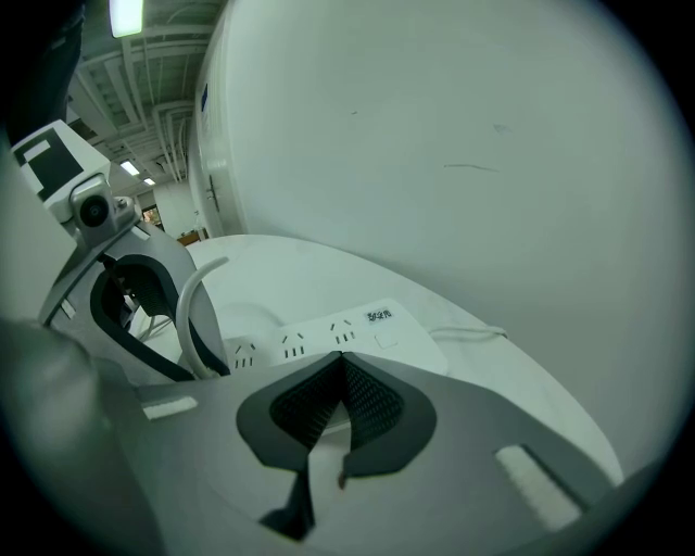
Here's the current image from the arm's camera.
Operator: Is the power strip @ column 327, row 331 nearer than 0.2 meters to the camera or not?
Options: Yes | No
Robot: Yes
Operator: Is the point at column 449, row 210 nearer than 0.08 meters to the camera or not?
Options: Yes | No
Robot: No
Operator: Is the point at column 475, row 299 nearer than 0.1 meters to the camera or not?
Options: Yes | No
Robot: No
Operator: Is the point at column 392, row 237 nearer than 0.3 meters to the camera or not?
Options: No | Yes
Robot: Yes
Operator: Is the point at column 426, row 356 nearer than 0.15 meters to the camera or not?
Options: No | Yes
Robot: Yes
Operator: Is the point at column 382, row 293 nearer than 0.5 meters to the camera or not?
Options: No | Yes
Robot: Yes
